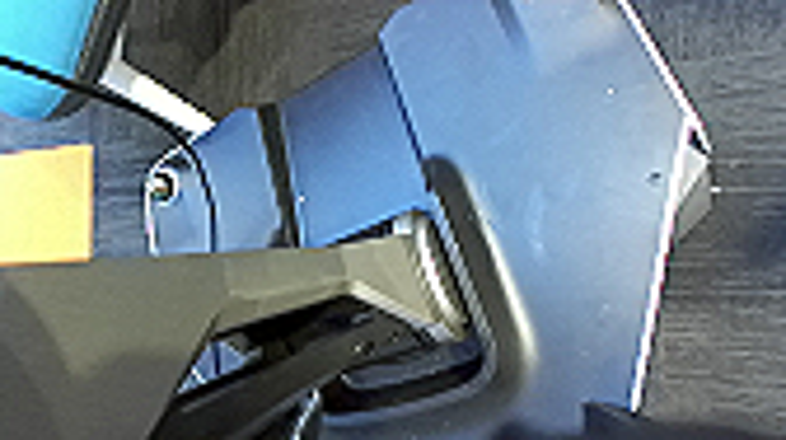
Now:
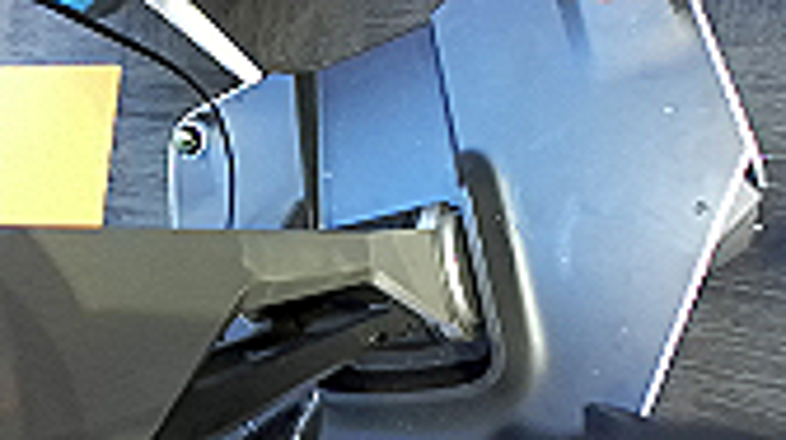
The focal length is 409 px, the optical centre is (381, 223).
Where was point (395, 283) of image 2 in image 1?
[374, 291]
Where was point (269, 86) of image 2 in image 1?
[234, 121]
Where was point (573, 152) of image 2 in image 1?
[529, 143]
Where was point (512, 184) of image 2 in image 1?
[478, 182]
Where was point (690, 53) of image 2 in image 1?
[621, 38]
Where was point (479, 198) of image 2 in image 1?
[448, 201]
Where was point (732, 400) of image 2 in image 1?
[728, 361]
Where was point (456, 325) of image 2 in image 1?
[441, 325]
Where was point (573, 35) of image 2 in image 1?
[512, 34]
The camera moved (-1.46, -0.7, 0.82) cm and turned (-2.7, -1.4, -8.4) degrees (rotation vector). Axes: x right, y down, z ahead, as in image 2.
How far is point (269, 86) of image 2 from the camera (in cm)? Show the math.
In image 1: (234, 121)
Lens distortion: small
Without the rotation = (234, 121) rotated by (2.7, 1.4, 8.4) degrees = (261, 81)
Shift in x = 261 − 269 = -8 px, too small to triangulate
Estimated depth ≈ 54.9 cm
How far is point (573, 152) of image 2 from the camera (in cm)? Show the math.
In image 1: (529, 143)
Lens distortion: small
Without the rotation = (529, 143) rotated by (2.7, 1.4, 8.4) degrees = (554, 146)
Shift in x = 554 − 573 = -19 px
Pixels from centre = 554 − 381 = 173 px
Depth = (focal length × move right − pixels from centre × move ahead) / shift = (409 × (-1.46) − 173 × 0.82) / (-19) = (-597.14 − 141.86) / (-19) = -739 / (-19) = 38.9 cm
